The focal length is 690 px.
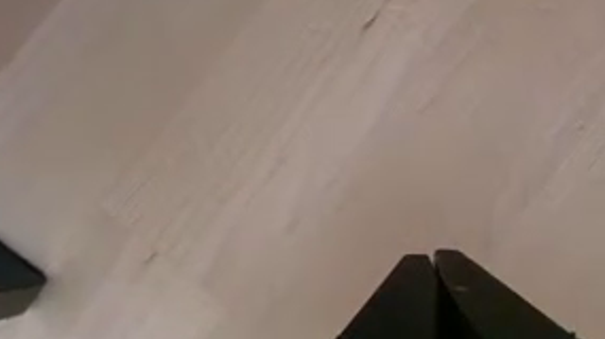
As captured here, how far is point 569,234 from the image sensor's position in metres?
0.197

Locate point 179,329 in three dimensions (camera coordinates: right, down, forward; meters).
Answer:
(-0.036, 0.047, 0.203)

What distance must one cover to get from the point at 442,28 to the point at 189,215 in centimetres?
9.4

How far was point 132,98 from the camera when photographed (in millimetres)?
211

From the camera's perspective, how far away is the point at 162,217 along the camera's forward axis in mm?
207

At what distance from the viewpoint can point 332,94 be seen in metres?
0.207

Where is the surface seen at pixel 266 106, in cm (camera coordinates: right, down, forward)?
(-1.0, -1.9, 20.8)

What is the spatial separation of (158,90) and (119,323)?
70 mm

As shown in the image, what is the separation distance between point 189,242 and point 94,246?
2.8 centimetres

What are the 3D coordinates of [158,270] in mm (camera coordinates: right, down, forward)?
(-42, 30, 205)

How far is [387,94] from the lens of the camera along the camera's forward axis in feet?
0.674

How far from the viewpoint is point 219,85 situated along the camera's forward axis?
0.689 feet

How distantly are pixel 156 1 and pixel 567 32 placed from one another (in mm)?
126

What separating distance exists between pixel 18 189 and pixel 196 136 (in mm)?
56

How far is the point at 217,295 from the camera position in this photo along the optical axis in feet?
0.667

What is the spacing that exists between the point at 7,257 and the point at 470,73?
147 millimetres

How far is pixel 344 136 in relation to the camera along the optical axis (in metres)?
0.205

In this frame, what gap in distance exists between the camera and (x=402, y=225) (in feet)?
0.659
